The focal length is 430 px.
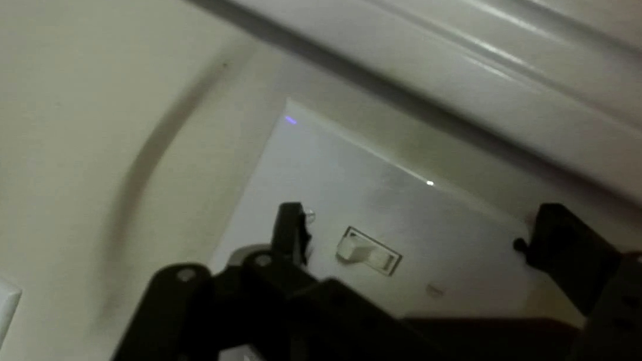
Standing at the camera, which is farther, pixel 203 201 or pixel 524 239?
pixel 203 201

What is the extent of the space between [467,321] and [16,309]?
0.23 m

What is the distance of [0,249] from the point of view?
231mm

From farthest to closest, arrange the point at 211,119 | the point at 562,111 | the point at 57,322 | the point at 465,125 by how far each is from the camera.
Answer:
the point at 57,322 > the point at 211,119 > the point at 465,125 > the point at 562,111

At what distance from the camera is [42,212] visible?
22.3cm

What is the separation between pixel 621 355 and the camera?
2.82 inches

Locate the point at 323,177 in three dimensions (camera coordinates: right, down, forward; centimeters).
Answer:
(0.1, -0.1, 18.3)

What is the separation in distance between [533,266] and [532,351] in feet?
0.28

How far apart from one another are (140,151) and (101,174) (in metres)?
0.03

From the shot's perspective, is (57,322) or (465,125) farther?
(57,322)

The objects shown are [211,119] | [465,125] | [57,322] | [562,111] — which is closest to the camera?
[562,111]

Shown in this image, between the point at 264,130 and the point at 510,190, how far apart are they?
0.341 ft

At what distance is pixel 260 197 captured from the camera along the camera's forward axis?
190 millimetres

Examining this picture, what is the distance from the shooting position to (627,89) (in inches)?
5.59

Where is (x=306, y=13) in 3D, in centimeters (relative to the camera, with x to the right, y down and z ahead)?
(-0.5, -6.5, 16.9)

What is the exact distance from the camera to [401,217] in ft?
0.57

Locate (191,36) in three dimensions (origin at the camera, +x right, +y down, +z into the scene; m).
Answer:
(-0.058, -0.064, 0.196)

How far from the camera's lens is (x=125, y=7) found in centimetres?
20.4

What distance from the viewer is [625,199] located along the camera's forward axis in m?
0.14

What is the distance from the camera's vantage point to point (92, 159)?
0.21m

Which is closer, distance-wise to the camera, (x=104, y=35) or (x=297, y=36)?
(x=297, y=36)

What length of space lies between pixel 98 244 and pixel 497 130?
18.8cm

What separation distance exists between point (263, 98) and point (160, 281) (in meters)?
0.10
